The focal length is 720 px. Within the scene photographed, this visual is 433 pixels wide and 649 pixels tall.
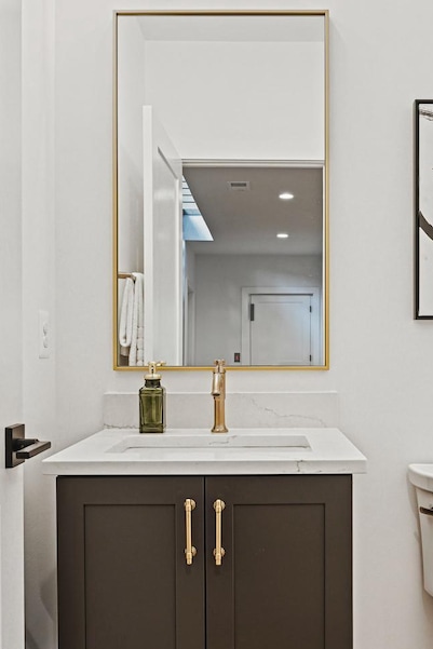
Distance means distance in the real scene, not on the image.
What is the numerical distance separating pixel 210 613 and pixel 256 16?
1.58 metres

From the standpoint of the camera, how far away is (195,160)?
208 centimetres

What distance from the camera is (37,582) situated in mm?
1880

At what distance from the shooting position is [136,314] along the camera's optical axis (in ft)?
6.79

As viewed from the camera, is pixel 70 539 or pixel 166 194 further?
pixel 166 194

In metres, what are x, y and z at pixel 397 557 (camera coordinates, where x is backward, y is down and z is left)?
(-2.01, 0.67, -0.52)

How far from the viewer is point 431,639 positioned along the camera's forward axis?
6.52ft

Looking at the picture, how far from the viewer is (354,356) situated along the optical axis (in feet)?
6.70

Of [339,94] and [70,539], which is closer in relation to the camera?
[70,539]

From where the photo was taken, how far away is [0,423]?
3.71 ft

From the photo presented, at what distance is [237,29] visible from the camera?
81.5 inches

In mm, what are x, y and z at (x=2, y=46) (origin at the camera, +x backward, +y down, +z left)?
(-1157, -427, 328)

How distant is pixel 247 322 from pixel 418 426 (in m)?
0.57

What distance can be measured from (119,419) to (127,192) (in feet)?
2.10

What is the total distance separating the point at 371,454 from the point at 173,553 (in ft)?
2.50

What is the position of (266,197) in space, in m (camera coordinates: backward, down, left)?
(-2.08, -0.36, -0.14)

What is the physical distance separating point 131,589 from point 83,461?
28cm

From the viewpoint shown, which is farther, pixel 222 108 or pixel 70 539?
pixel 222 108

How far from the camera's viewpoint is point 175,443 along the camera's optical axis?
189cm

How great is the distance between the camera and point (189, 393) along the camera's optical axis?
6.72ft

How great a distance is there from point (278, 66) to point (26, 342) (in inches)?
40.9
